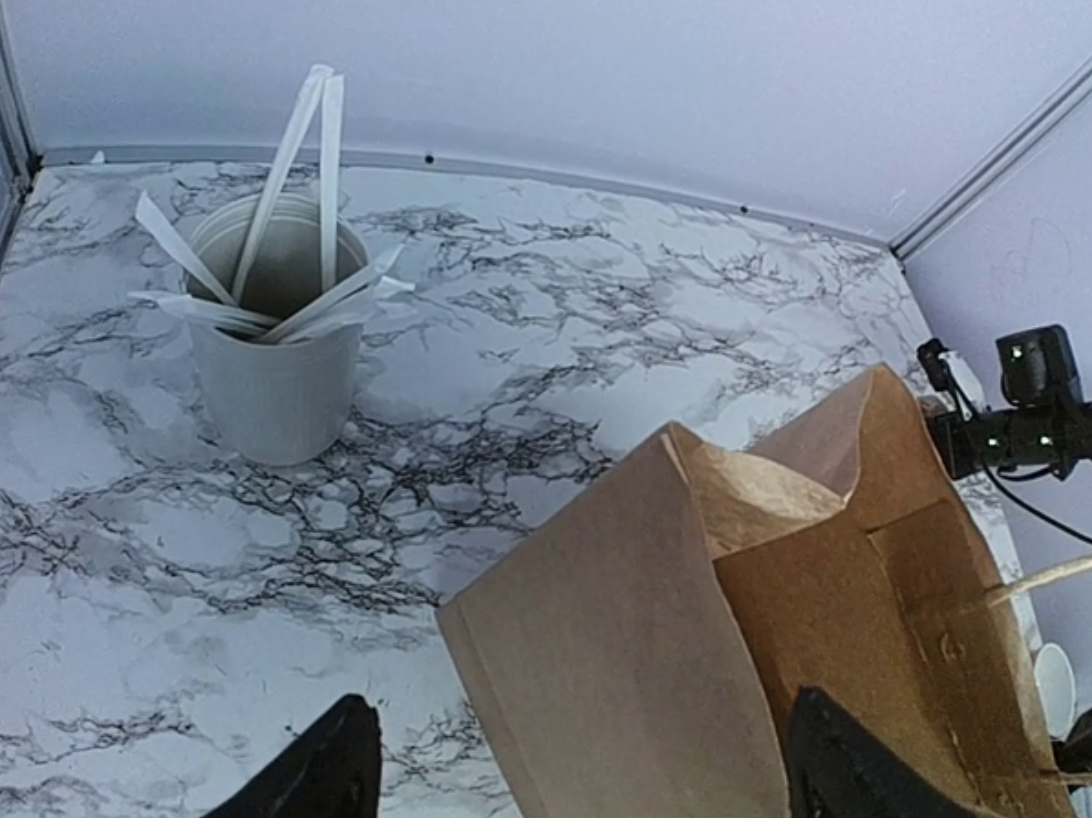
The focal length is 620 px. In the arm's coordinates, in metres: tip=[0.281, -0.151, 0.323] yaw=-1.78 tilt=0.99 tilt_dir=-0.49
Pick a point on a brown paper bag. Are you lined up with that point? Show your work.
Brown paper bag: at (635, 650)
Going straight down, the gripper lands at: (389, 711)
Gap right in the image ≈ 0.046 m
Gap up in the image ≈ 0.022 m
Image right, in the arm's axes = (cos(yaw), sin(yaw)) = (cos(-1.78), sin(-1.78)) = (-0.208, -0.978)
Image up, in the arm's axes = (-sin(yaw), cos(yaw)) = (0.978, -0.208)
Move = gap right × image right + gap up × image up = 0.046 × (-0.208, -0.978) + 0.022 × (0.978, -0.208) = (0.012, -0.050) m
New position = tip + move = (0.281, -0.151) + (0.012, -0.050) = (0.293, -0.201) m
Length of the move = √(0.012² + (-0.050)²) = 0.051 m
Lined up (within 0.02 m)? 0.051 ≥ 0.02, so no
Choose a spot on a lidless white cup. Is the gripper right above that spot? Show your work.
Lidless white cup: at (278, 401)
Going straight down, the gripper lands at: (389, 711)
Gap right in the image ≈ -0.089 m
Gap up in the image ≈ 0.159 m
Image right, in the arm's axes = (cos(yaw), sin(yaw)) = (cos(-1.78), sin(-1.78)) = (-0.208, -0.978)
Image up, in the arm's axes = (-sin(yaw), cos(yaw)) = (0.978, -0.208)
Move = gap right × image right + gap up × image up = -0.089 × (-0.208, -0.978) + 0.159 × (0.978, -0.208) = (0.174, 0.054) m
New position = tip + move = (0.281, -0.151) + (0.174, 0.054) = (0.455, -0.097) m
Length of the move = √(0.174² + 0.054²) = 0.182 m
Lined up (within 0.02 m)? 0.182 ≥ 0.02, so no
